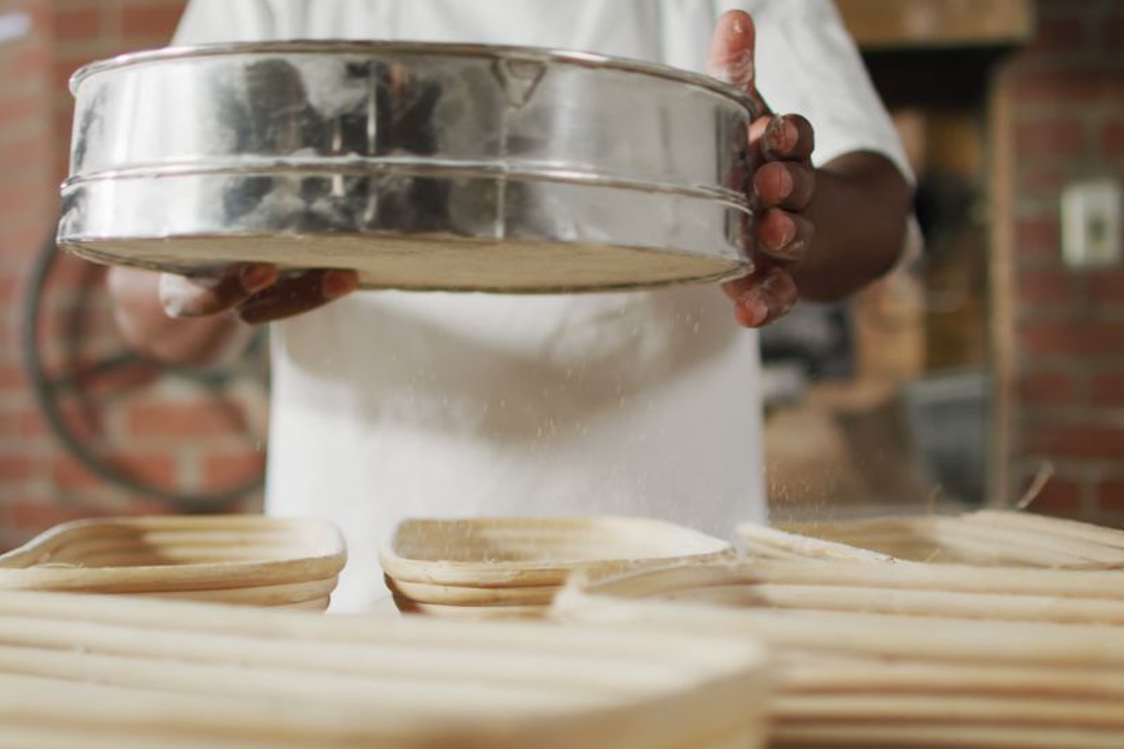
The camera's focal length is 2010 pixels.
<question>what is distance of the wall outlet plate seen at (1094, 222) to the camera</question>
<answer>About 2.55 meters.</answer>
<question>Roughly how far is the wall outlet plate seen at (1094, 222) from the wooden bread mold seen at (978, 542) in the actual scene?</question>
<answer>About 1.47 meters.</answer>
